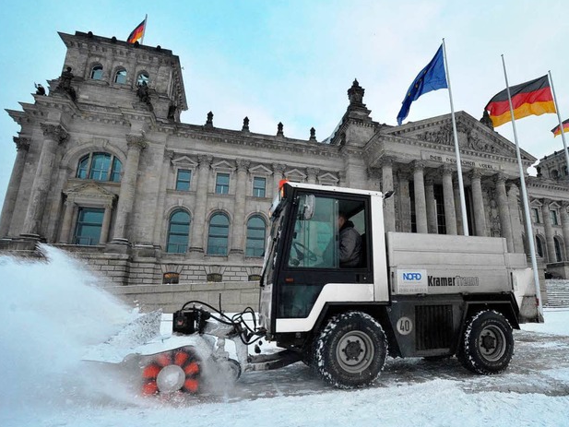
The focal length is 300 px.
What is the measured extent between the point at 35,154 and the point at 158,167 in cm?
894

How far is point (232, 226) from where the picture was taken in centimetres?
2641

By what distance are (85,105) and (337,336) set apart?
2823 cm

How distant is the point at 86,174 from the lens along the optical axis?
24.6m

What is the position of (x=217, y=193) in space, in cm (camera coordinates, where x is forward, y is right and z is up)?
(2708, -595, 180)

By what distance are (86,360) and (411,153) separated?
28.5 m

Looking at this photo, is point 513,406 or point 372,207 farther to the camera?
point 372,207

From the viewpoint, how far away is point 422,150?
28.0 metres

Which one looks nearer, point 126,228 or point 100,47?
point 126,228

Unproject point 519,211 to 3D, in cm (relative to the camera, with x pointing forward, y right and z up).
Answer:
(3812, 2973, 23)

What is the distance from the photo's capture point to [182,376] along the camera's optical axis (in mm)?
4316

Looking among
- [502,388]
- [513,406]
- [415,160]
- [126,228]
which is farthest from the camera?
[415,160]

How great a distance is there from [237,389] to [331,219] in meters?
3.09

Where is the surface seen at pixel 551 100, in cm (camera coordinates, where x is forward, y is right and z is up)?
(1667, 1483, 624)

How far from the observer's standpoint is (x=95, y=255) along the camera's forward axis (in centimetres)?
2162

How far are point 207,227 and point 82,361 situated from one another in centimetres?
2239

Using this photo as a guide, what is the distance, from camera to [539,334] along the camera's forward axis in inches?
421

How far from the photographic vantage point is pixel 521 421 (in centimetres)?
352

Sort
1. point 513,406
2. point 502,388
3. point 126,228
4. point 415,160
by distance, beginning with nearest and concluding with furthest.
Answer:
1. point 513,406
2. point 502,388
3. point 126,228
4. point 415,160

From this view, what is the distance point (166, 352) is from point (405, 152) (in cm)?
2739

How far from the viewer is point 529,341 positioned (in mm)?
9257

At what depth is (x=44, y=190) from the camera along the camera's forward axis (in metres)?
22.2

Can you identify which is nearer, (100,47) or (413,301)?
(413,301)
